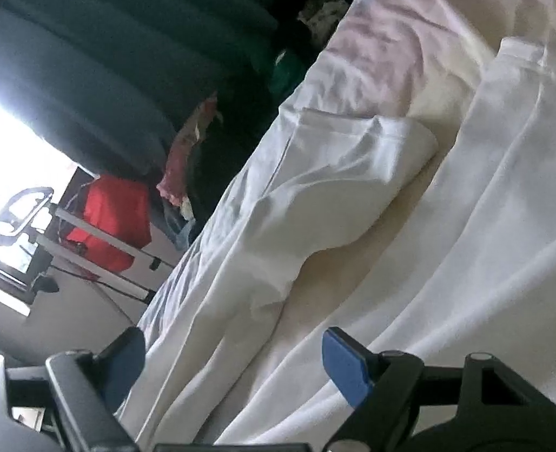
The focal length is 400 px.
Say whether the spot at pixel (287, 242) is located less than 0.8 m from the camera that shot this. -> Yes
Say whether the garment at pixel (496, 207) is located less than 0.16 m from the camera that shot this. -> No
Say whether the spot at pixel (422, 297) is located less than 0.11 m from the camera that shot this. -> No
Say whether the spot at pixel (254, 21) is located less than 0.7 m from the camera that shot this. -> No
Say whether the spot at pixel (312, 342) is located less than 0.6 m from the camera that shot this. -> Yes
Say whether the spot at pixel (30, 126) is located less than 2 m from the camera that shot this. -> Yes
